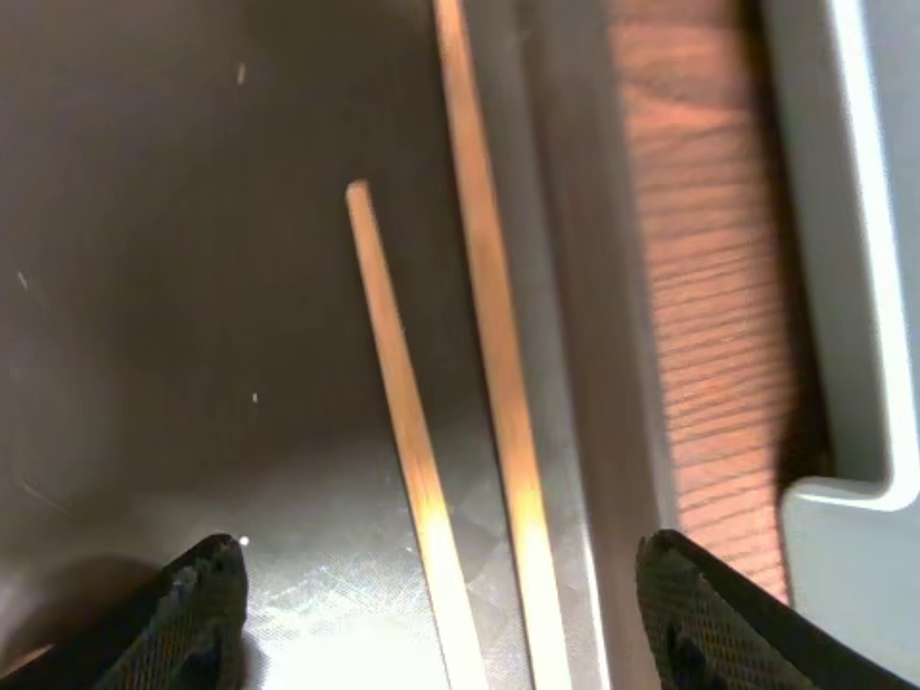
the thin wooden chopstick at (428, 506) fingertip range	4 centimetres
